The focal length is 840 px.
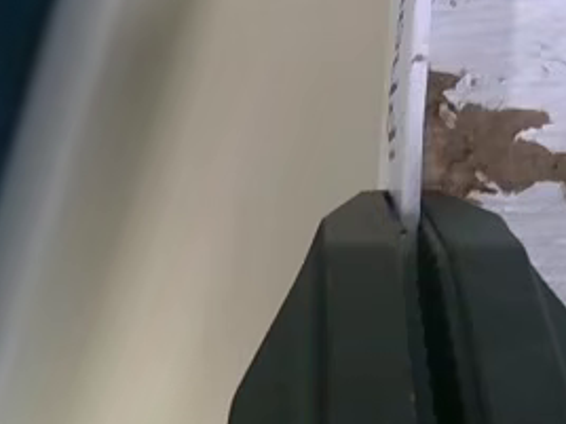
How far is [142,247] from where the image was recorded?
0.151 meters

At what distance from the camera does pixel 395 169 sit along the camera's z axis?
0.299 ft

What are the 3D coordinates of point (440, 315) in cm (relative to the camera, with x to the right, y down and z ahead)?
(1.4, 0.9, 7.2)

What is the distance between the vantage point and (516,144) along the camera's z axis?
0.393ft

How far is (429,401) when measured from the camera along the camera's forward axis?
65 mm

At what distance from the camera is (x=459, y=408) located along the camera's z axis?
0.064m

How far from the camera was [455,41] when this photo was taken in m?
0.120

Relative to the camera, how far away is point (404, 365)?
2.60 inches

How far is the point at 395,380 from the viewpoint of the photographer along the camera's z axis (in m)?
0.065

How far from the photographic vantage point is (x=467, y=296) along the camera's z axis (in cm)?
7.1

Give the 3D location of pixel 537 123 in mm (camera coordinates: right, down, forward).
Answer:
(38, -13, 121)
